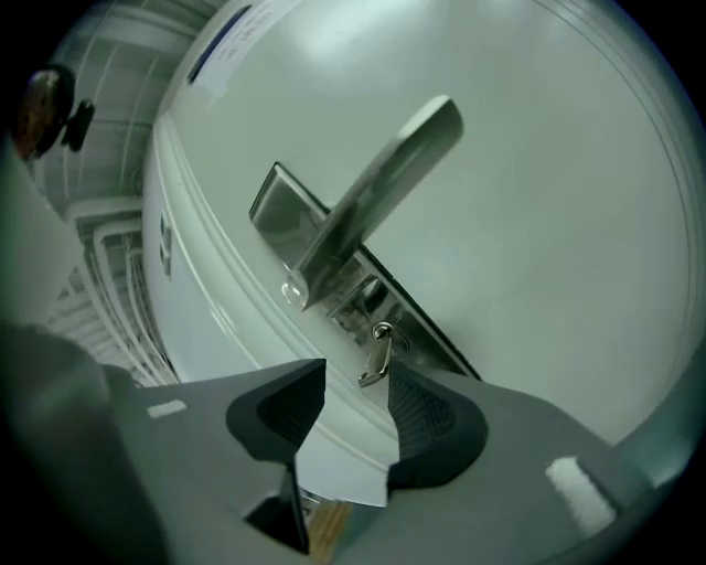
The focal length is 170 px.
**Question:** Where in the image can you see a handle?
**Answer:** [380, 187]

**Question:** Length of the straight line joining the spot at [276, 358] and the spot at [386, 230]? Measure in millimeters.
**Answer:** 205 millimetres

